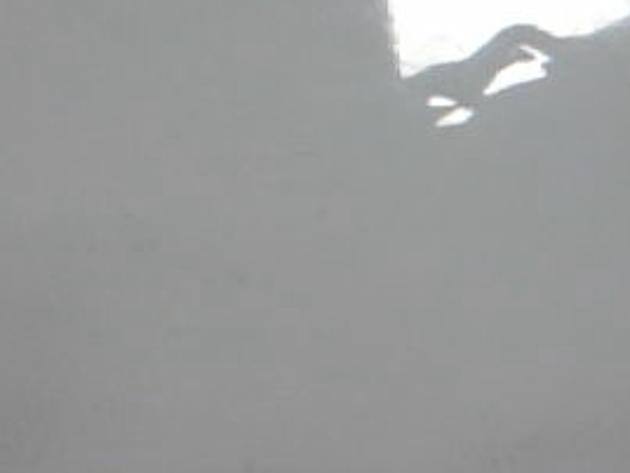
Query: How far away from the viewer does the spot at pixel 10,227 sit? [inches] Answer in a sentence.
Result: The depth of the spot at pixel 10,227 is 6.7 in.
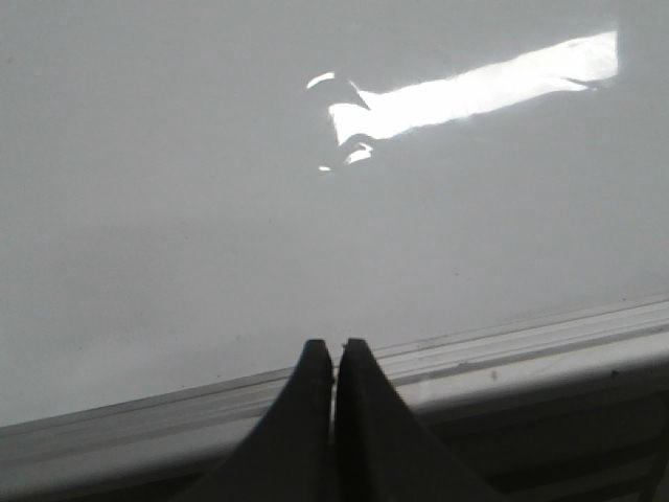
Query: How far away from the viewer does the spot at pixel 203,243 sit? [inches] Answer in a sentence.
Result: The depth of the spot at pixel 203,243 is 7.1 in.
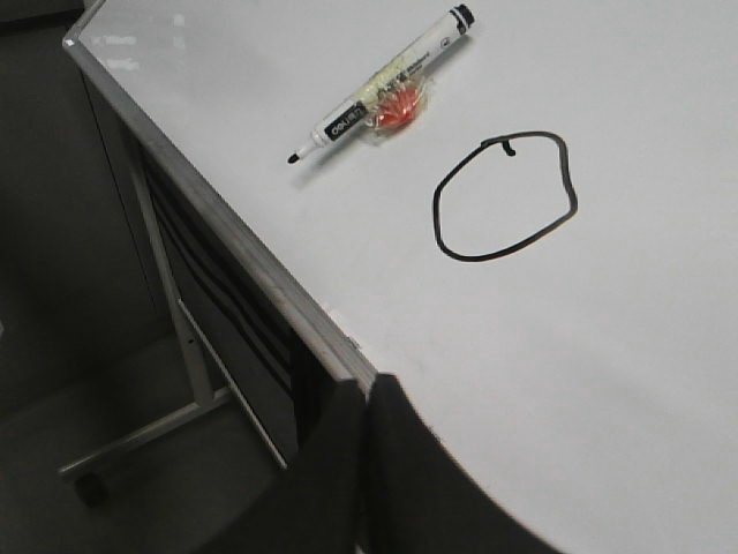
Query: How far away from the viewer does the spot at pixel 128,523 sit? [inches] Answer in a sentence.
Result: The depth of the spot at pixel 128,523 is 41.0 in.
